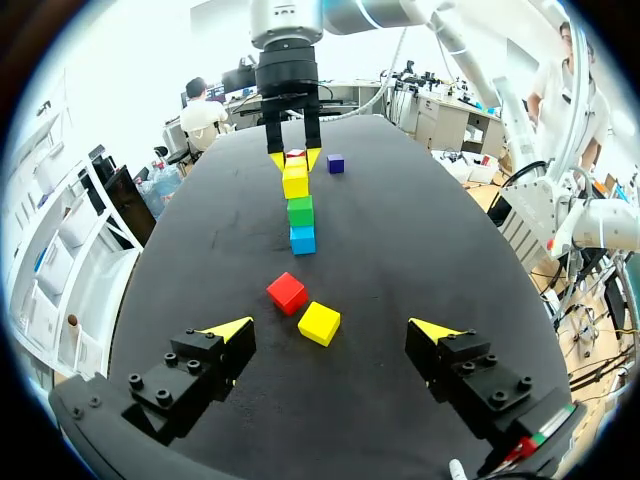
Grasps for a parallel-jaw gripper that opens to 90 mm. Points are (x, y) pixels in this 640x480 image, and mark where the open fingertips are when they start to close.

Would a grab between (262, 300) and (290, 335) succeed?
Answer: No

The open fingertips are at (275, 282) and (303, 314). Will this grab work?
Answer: Yes

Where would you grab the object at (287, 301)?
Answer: [[270, 310], [307, 285]]

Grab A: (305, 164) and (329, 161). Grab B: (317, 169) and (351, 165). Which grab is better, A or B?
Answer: B

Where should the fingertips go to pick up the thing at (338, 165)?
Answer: [[323, 168], [347, 166]]

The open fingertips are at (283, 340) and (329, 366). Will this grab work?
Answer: No

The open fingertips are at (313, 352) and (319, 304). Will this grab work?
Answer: Yes

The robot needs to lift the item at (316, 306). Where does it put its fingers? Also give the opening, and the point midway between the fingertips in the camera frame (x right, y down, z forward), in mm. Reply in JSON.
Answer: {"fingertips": [[299, 316], [344, 339]], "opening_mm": 54, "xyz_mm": [-9, 87, 208]}

